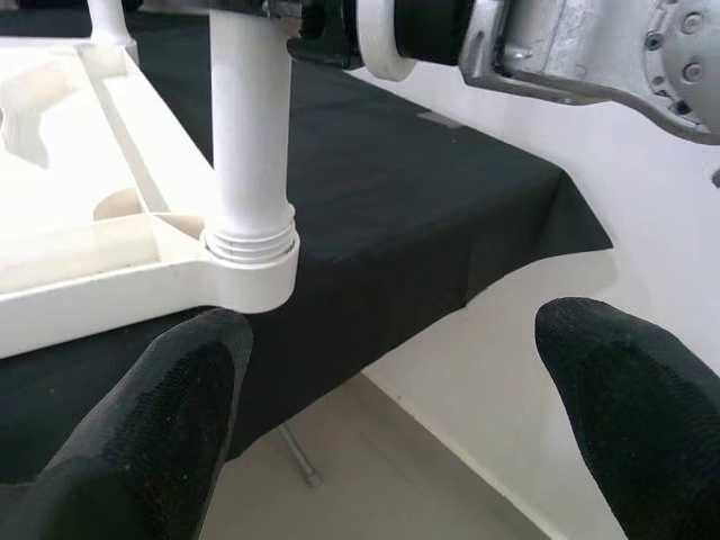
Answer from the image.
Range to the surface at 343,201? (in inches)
17.0
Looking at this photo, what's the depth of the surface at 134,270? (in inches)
9.0
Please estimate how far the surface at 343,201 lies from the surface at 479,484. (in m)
0.724
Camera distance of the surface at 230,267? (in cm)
24.8
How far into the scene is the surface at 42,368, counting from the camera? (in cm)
22.6
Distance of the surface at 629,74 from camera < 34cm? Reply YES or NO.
YES.
